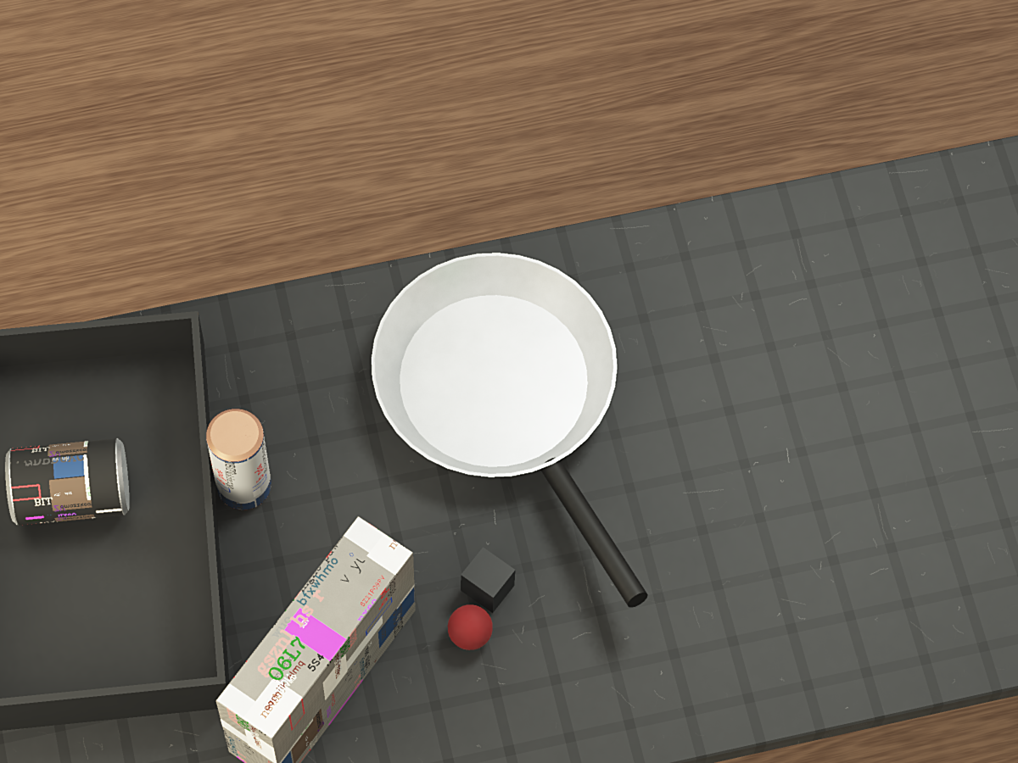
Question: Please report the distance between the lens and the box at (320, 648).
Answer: About 2.54 m.

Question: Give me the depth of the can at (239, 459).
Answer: About 2.64 m.

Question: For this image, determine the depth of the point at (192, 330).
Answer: About 2.76 m.

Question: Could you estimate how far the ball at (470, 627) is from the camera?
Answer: About 2.67 m.

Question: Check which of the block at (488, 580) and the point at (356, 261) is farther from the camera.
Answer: The point at (356, 261).

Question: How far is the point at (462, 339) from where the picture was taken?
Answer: About 2.84 m.

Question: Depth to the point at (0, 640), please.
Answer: About 2.70 m.

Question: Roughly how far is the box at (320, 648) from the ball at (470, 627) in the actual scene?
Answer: About 0.19 m.

